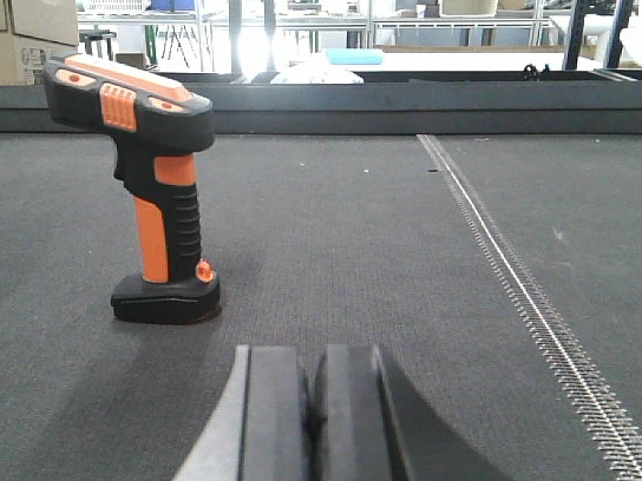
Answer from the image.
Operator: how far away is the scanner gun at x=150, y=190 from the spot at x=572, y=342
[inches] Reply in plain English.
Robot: The vector from the spot at x=572, y=342 to the scanner gun at x=150, y=190 has a length of 12.1in.
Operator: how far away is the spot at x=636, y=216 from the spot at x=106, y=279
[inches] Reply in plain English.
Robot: The vector from the spot at x=106, y=279 to the spot at x=636, y=216 has a length of 21.0in.
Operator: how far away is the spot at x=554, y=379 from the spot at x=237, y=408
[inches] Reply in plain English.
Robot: The vector from the spot at x=237, y=408 to the spot at x=554, y=379 has a length of 12.8in.
